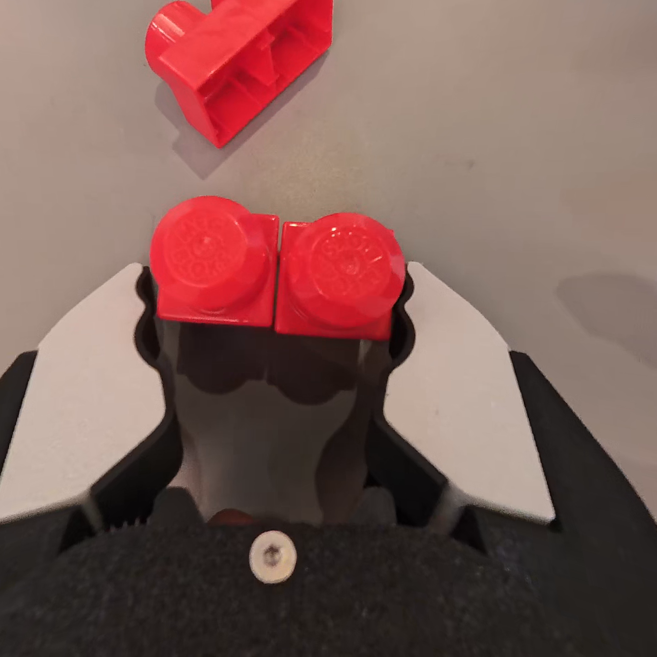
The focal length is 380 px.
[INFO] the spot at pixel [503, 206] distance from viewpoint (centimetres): 15.3
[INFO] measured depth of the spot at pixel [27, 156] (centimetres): 12.8
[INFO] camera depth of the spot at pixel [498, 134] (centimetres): 15.4
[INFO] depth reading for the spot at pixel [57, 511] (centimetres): 5.6
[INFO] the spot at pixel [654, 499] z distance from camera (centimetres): 15.5
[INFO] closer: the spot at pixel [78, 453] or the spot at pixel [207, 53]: spot at pixel [78, 453]
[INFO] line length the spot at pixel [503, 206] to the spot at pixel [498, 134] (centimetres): 3.0
